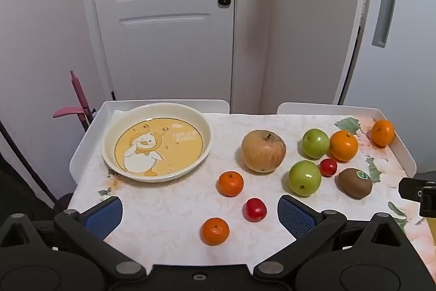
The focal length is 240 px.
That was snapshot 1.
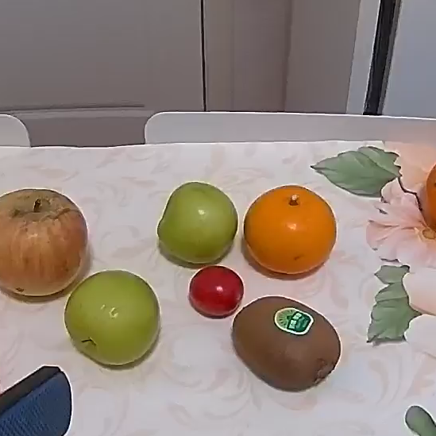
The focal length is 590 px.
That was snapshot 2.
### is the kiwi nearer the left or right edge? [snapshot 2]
right

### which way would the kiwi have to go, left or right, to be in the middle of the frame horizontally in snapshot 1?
left

